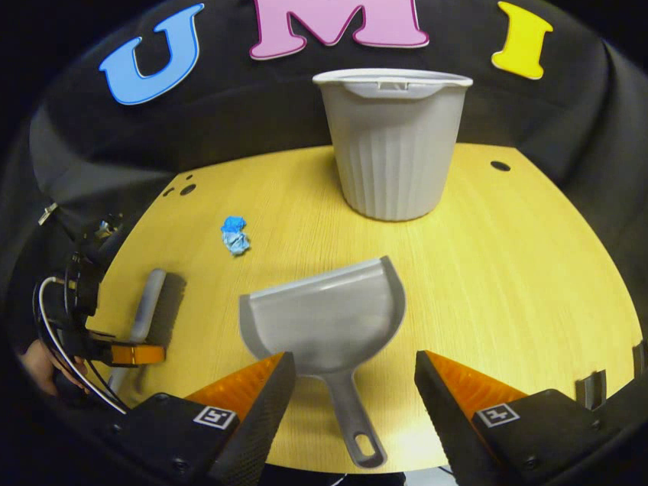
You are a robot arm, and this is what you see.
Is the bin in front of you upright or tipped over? Upright
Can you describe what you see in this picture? A wooden table holds a grey dustpan, a grey bin, a crumpled bit of blue material and a brush at the left, with colourful letters on a black backdrop behind and gripper fingers with orange parts in the foreground.
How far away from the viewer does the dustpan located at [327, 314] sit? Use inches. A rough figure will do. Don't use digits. eleven inches
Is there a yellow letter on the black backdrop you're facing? Yes, there is.
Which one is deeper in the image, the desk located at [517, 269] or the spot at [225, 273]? the spot at [225, 273]
